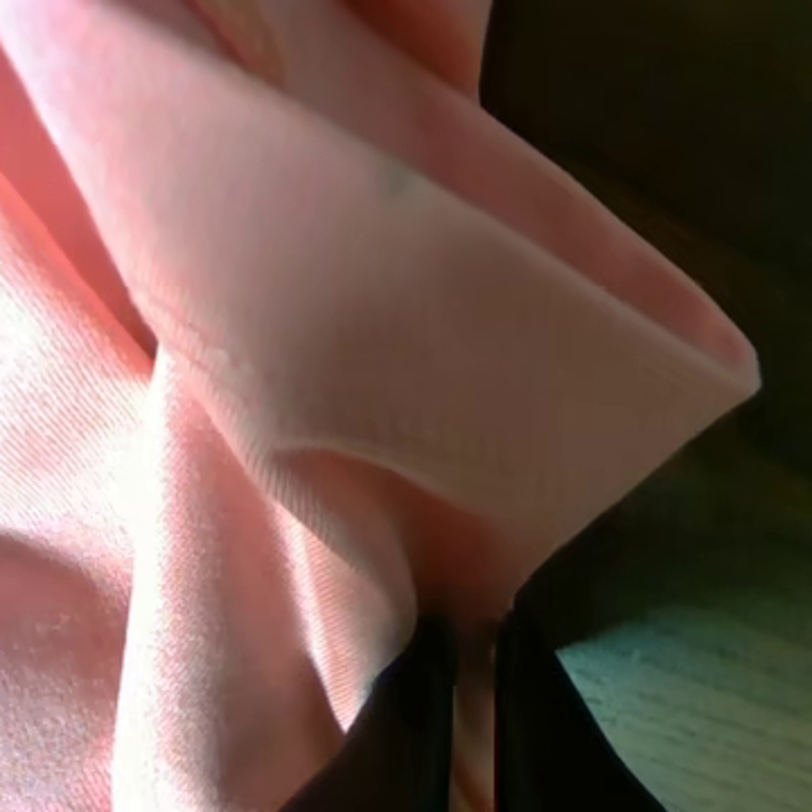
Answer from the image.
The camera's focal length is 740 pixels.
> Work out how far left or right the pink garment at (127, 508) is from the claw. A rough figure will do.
My estimate is 5 cm to the left.
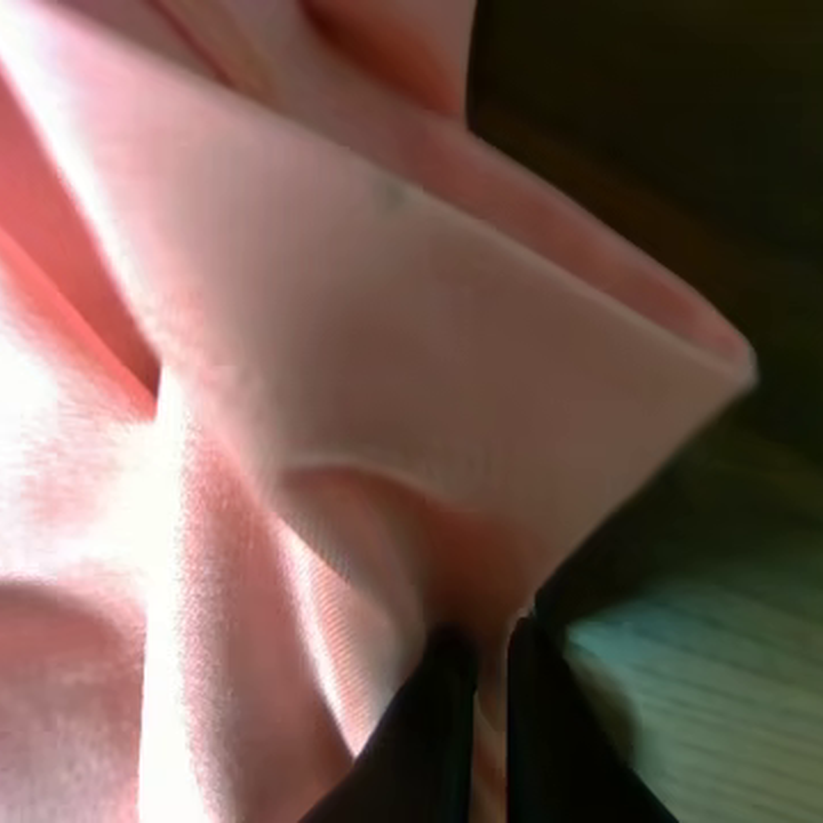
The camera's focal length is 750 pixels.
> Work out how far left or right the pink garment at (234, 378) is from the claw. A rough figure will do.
My estimate is 3 cm to the left.
